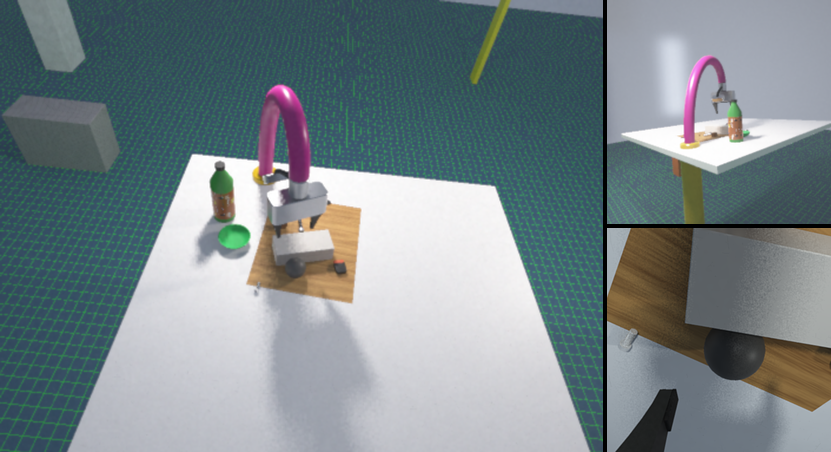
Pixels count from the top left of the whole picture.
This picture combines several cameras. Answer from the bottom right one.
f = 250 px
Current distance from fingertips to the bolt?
The fingertips are 17.5cm from the bolt.
